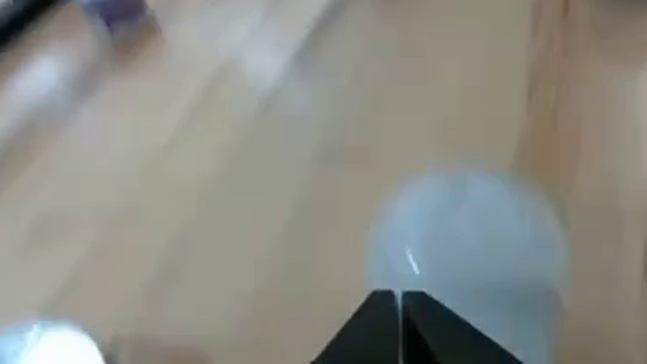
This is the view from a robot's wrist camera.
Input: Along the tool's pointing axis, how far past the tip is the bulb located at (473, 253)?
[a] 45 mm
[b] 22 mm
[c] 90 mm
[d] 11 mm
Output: [a] 45 mm
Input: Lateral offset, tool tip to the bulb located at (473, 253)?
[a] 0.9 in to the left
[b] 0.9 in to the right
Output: [b] 0.9 in to the right
